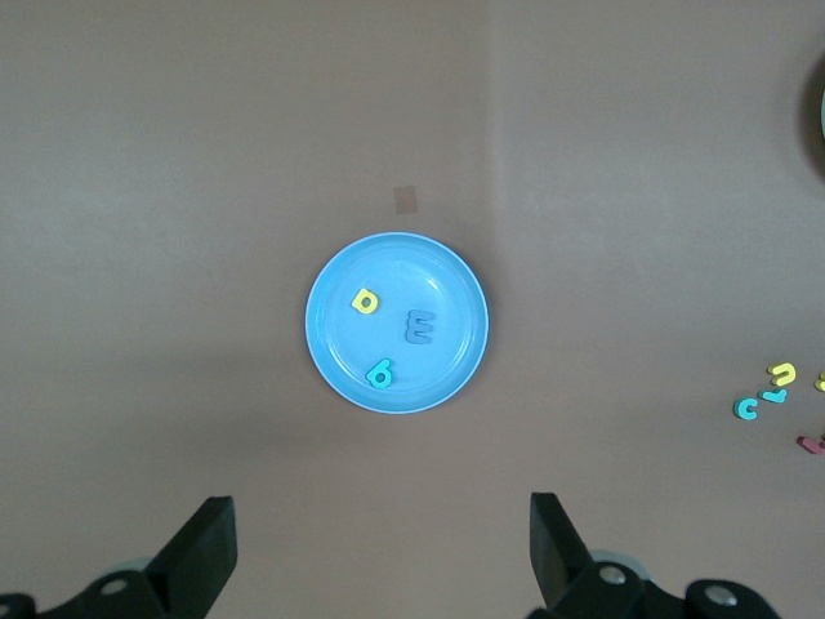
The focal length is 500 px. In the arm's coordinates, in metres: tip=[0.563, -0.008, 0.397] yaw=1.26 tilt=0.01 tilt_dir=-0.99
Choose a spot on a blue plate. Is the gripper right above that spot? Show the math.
Blue plate: pixel (396, 306)
Spot straight below the gripper: (411, 335)
Error right in the picture ≈ -0.015 m
Error up in the picture ≈ 0.033 m
Picture right, in the arm's axes = (cos(yaw), sin(yaw)) = (cos(1.26), sin(1.26)) = (0.306, 0.952)
Picture up, in the arm's axes = (-sin(yaw), cos(yaw)) = (-0.952, 0.306)
Move = error right × picture right + error up × picture up = -0.015 × (0.306, 0.952) + 0.033 × (-0.952, 0.306) = (-0.036, -0.004) m
New position = tip + move = (0.563, -0.008) + (-0.036, -0.004) = (0.527, -0.012) m
Distance to move = √((-0.036)² + (-0.004)²) = 0.036 m
Lined up (within 0.02 m)? 0.036 ≥ 0.02, so no
